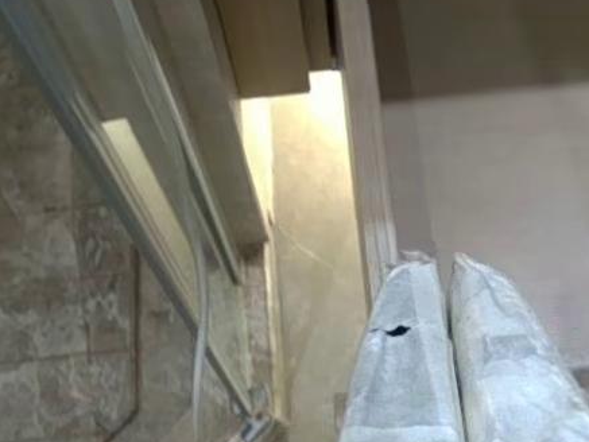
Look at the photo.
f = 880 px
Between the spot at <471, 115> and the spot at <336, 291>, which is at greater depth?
spot at <336, 291>
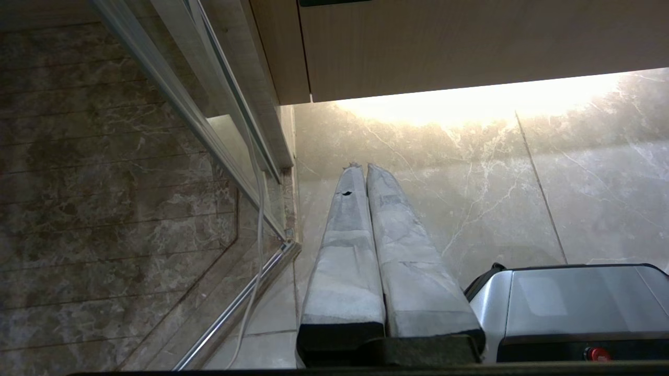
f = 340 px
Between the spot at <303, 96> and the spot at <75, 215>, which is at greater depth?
spot at <75, 215>
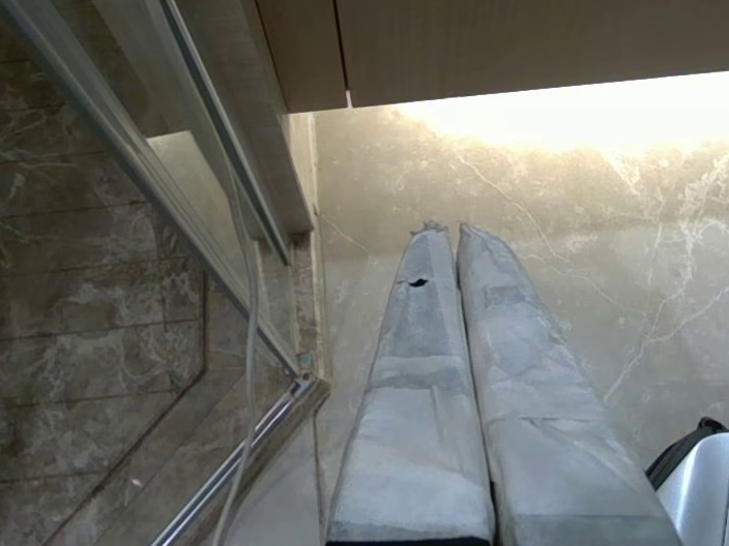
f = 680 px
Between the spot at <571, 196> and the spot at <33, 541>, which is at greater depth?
spot at <571, 196>
